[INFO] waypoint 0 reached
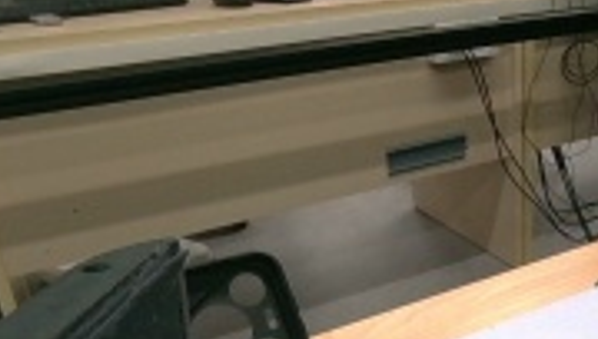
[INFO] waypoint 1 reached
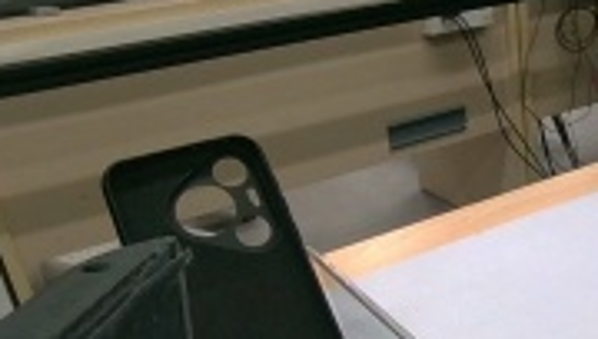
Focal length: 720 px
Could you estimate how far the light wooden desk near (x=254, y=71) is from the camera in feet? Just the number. 5.0
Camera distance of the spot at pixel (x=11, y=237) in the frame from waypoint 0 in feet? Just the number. 4.7
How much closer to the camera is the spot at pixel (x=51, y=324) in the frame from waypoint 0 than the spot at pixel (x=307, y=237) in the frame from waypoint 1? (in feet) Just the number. 6.9
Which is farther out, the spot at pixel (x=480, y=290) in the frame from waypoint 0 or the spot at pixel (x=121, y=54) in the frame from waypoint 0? spot at pixel (x=121, y=54) in the frame from waypoint 0
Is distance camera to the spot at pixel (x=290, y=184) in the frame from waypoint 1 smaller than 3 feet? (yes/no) no
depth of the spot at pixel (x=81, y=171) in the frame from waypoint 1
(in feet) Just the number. 4.8
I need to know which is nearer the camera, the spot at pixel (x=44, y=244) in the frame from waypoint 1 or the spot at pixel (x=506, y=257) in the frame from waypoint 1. spot at pixel (x=506, y=257) in the frame from waypoint 1
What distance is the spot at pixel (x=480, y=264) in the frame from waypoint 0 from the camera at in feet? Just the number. 6.3
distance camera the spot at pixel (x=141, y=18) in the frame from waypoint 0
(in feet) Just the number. 4.9
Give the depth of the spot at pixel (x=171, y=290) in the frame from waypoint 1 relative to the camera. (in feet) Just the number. 0.3
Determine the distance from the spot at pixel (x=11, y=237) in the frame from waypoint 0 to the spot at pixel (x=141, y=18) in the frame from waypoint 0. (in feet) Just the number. 1.5
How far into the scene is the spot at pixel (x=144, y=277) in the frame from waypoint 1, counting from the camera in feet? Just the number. 0.3
